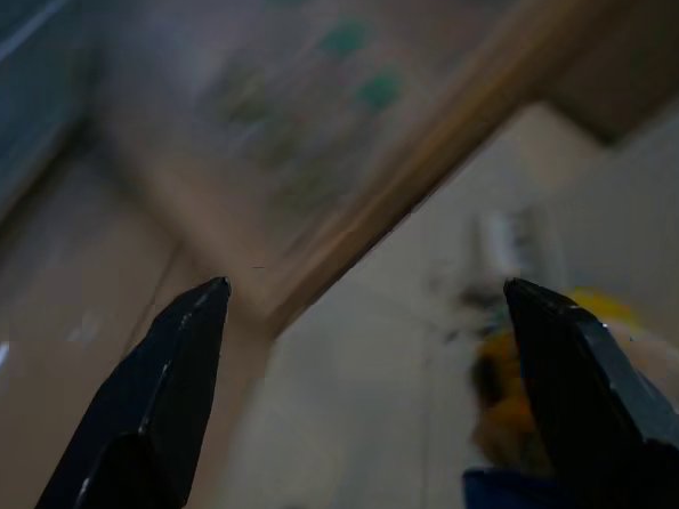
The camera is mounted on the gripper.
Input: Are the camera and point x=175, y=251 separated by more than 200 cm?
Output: No.
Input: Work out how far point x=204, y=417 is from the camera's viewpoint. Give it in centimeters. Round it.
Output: 9 cm.
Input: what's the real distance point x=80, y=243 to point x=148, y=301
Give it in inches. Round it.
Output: 6 in.
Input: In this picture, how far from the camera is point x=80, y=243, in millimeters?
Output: 831 mm.
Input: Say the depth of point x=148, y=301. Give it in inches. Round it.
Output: 32 in.
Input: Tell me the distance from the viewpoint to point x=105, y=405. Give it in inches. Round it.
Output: 3 in.
